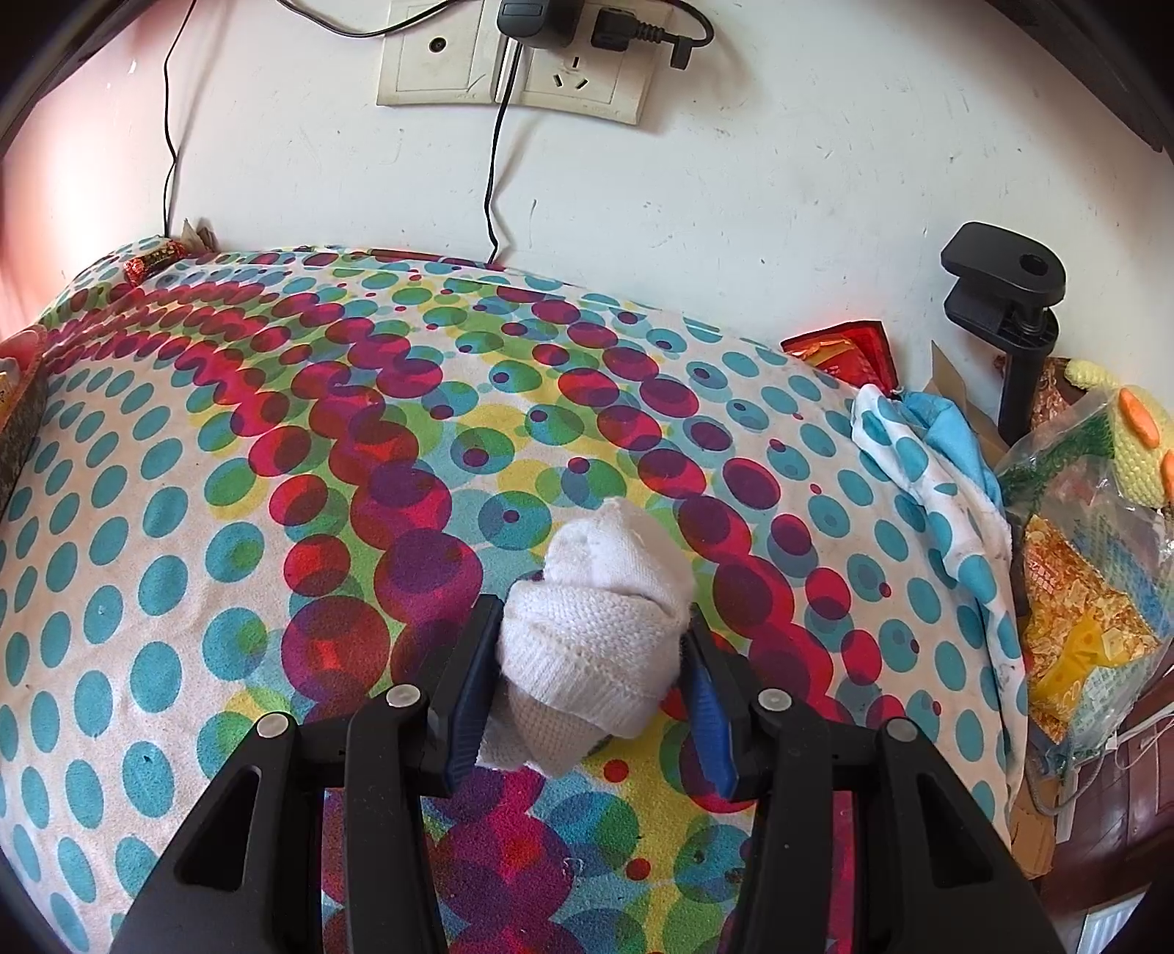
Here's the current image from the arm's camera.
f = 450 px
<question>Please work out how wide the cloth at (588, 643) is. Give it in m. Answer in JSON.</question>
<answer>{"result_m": 0.037}</answer>
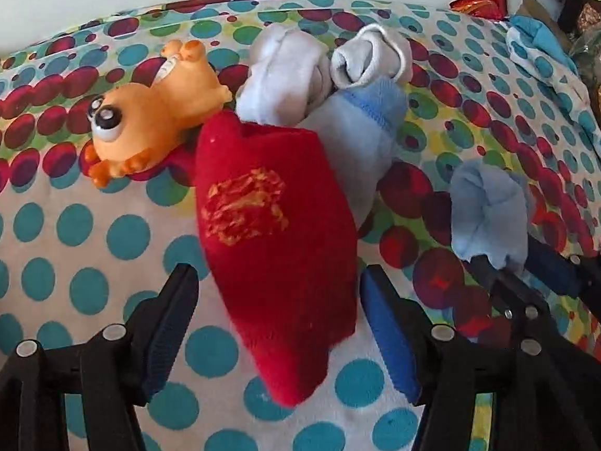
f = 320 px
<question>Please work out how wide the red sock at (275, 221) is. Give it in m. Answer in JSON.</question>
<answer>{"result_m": 0.055}</answer>
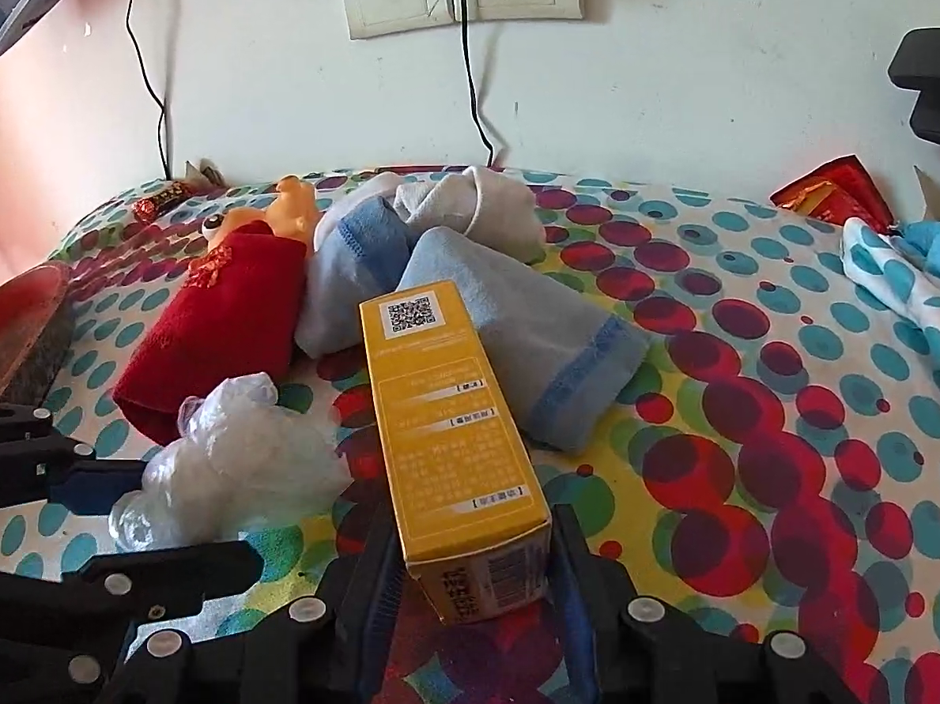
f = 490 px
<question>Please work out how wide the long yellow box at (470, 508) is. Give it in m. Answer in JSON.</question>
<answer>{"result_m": 0.029}</answer>
